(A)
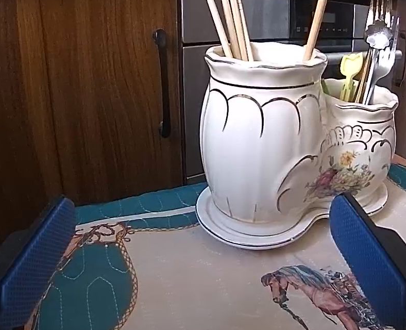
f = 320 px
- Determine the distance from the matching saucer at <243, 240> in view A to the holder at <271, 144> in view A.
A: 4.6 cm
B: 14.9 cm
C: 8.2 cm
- C
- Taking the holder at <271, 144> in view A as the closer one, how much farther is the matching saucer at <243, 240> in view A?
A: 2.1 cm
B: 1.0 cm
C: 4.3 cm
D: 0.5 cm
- C
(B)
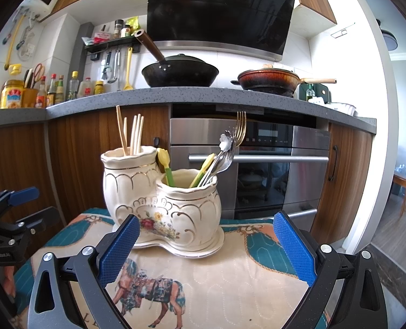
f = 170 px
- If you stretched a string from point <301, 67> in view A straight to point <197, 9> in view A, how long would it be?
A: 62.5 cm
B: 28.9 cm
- B
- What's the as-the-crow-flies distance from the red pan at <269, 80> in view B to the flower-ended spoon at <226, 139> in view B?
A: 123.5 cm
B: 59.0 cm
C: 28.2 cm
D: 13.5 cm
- B
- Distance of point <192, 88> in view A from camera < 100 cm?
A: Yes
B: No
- A
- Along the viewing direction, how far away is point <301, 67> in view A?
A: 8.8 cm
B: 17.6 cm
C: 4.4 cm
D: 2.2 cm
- B
